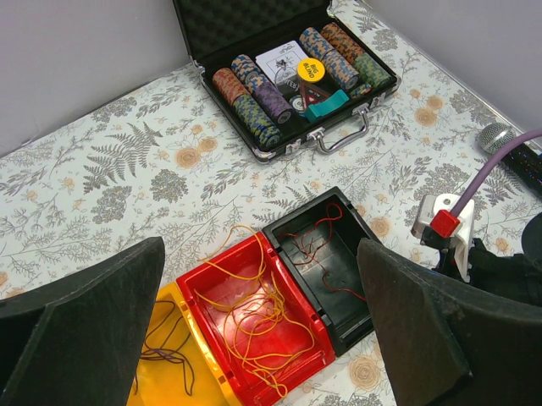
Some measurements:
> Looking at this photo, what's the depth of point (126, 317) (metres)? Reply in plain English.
Relative to the camera, point (126, 317) sits at a depth of 0.110 m.
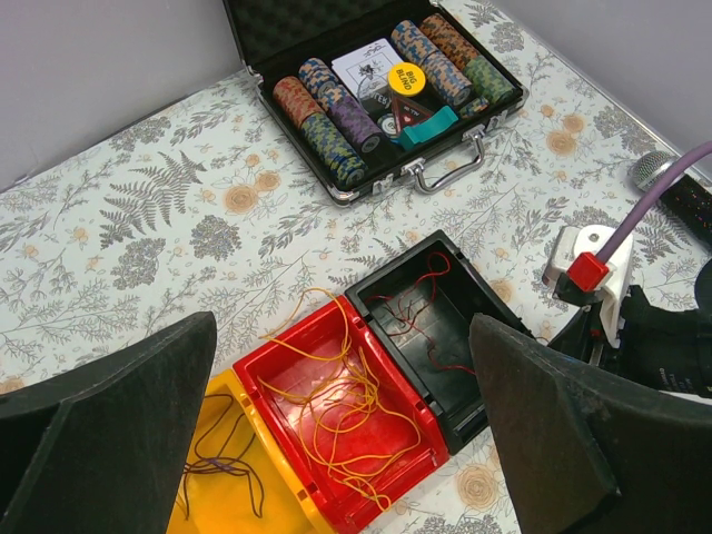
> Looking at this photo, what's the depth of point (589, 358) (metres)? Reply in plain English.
Relative to the camera, point (589, 358) sits at a depth of 0.306 m.
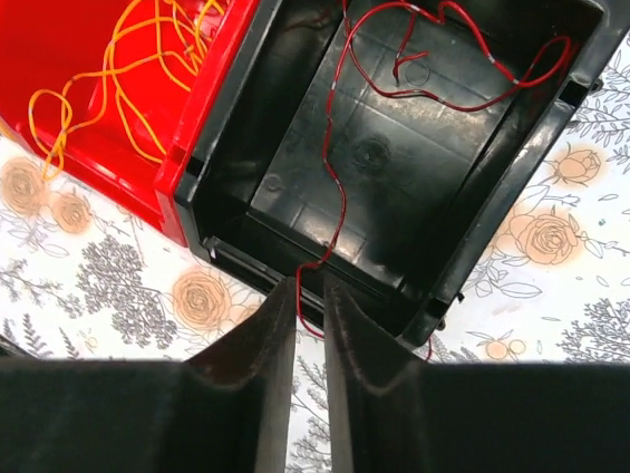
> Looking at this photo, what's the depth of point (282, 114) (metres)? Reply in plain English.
Relative to the camera, point (282, 114) sits at a depth of 0.223 m.
